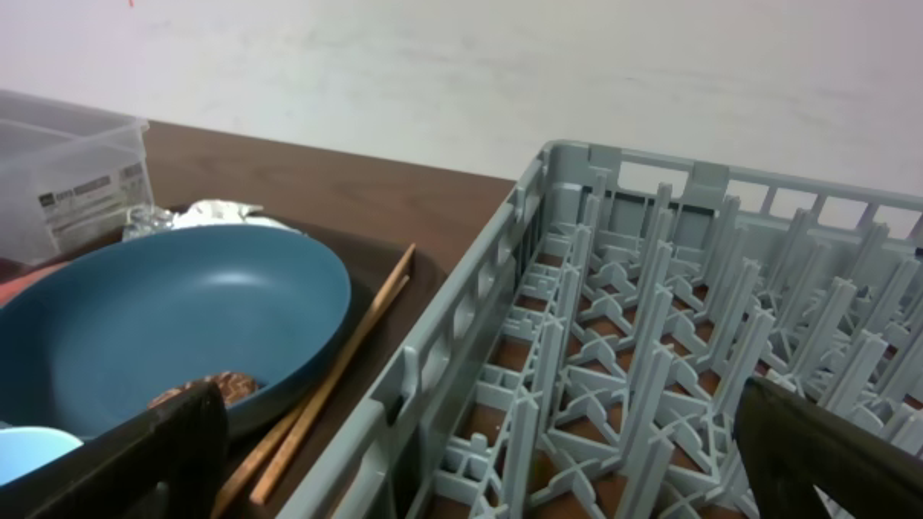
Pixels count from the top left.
**Question:** If this photo were flipped left to right, which half would the light-blue cup near [32, 444] appear in, right or left?
a: left
b: right
**Answer:** b

**Question:** Which direction in the camera image, left or right, would you advise sending the gripper so it ends up nearer the light-blue cup near [32, 444]?
a: left
b: right
**Answer:** a

